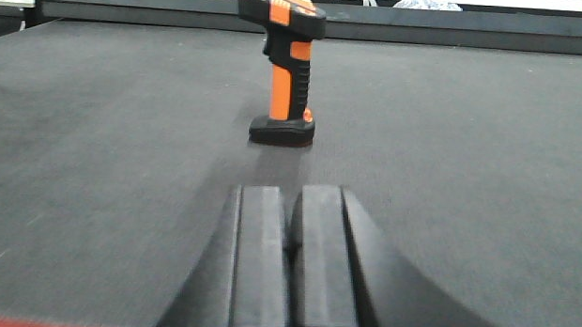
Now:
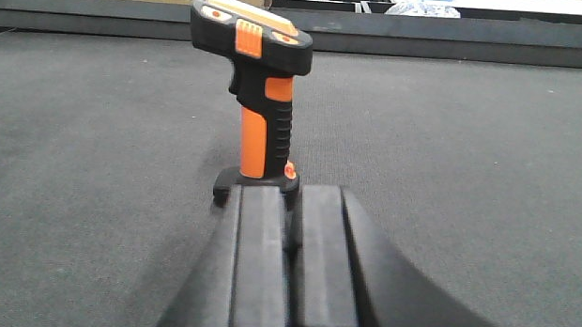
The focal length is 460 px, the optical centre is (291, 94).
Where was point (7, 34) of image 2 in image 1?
[56, 22]
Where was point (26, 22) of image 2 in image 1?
[73, 12]
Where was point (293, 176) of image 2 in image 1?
[310, 119]
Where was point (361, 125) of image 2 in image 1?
[365, 93]
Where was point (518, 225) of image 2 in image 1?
[482, 157]
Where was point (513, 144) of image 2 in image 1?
[490, 107]
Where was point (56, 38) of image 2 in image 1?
[100, 26]
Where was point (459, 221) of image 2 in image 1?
[437, 154]
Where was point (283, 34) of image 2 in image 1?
[304, 8]
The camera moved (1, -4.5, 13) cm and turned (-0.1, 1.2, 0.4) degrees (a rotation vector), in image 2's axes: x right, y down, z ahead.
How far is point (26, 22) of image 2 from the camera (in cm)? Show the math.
In image 1: (73, 12)
Lens distortion: small
With the camera's turn undone = (73, 12) rotated by (0.1, -1.2, -0.4) degrees = (60, 12)
Shift in x = 60 - 26 = 34 px
Pixels from centre = 60 - 291 = -231 px
Depth = (focal length * move right - pixels from centre * move ahead) / shift = (460 * 1 - (-231) * 13) / 34 = (460 - (-3003)) / 34 = 3463 / 34 = 101.9 cm
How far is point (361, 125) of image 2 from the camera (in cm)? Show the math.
In image 1: (365, 93)
Lens distortion: small
With the camera's turn undone = (365, 93) rotated by (0.1, -1.2, -0.4) degrees = (355, 92)
Shift in y = 92 - 125 = -33 px
Pixels from centre = 92 - 94 = -2 px
Depth = (focal length * move down - pixels from centre * move ahead) / shift = (460 * (-4.5) - (-2) * 13) / (-33) = (-2070 - (-26)) / (-33) = -2044 / (-33) = 61.9 cm
